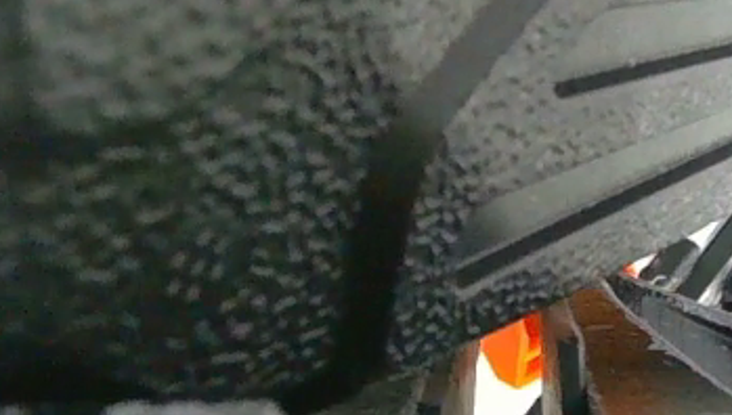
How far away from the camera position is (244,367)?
0.068m

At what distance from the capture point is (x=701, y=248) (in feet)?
1.128

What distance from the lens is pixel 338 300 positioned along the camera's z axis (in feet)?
0.235

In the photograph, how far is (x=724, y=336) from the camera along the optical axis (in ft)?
0.538

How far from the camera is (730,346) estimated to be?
16.2cm

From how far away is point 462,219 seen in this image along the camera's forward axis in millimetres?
77

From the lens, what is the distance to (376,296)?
0.245ft

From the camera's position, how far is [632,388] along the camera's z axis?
0.257ft

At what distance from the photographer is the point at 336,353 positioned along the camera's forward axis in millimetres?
76
